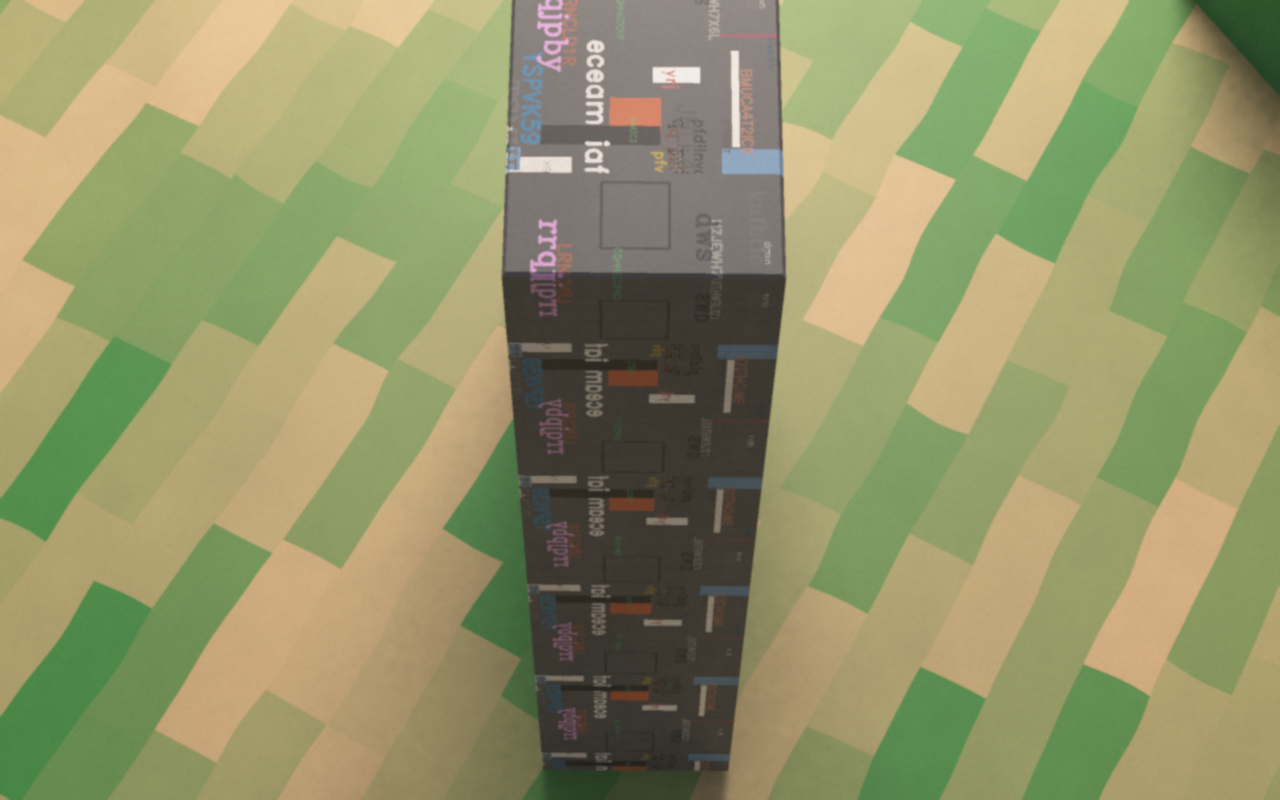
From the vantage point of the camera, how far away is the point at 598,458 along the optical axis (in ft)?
1.79

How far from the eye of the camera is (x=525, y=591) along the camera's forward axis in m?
0.76

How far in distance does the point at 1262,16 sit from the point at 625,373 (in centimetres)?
40.7

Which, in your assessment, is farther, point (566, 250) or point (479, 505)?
point (479, 505)

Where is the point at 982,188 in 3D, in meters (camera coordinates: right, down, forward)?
(0.116, -0.072, 0.829)

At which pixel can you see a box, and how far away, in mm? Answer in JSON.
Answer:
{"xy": [641, 360], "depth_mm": 506}

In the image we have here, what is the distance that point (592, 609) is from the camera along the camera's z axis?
2.042 feet

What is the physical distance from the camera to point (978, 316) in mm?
805

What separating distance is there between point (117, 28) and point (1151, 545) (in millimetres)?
396

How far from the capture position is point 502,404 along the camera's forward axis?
0.79 m

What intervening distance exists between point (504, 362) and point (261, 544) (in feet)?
0.32

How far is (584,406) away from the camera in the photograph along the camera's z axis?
52.4 centimetres

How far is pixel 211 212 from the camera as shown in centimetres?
82.2

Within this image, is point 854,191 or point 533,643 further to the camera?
point 854,191

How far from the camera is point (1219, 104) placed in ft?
2.77

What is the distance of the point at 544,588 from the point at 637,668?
58 millimetres

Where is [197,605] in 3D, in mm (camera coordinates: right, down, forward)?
(-137, 63, 755)
